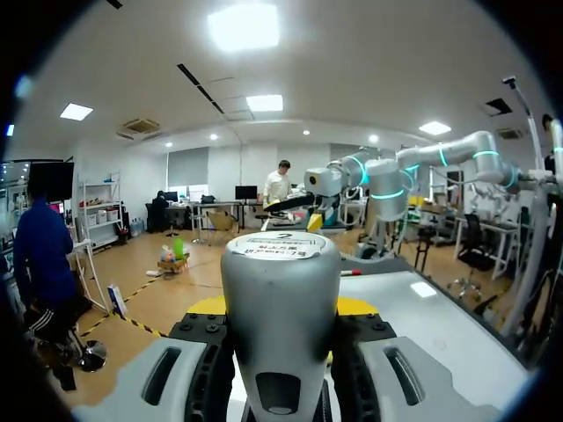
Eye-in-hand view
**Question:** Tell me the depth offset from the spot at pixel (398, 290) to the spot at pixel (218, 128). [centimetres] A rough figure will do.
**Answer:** 322

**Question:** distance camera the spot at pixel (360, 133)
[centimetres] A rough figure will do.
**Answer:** 400

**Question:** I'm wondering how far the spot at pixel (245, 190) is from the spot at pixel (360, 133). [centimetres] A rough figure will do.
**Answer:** 328

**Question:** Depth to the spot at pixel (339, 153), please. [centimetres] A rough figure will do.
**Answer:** 504

